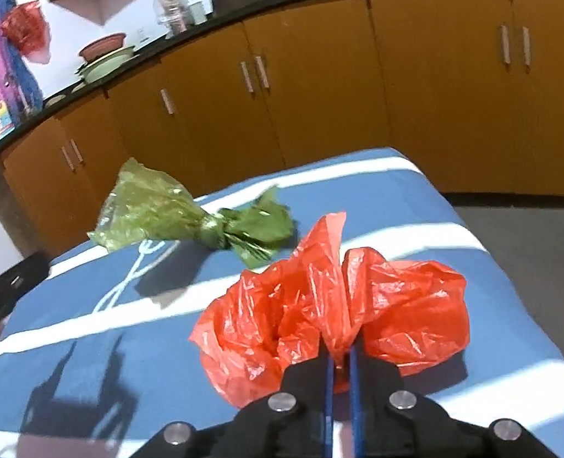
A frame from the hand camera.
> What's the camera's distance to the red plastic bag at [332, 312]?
0.108 metres.
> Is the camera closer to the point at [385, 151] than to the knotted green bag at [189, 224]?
No.
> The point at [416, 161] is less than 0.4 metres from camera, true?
No.
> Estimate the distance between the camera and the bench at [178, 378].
0.199 metres.
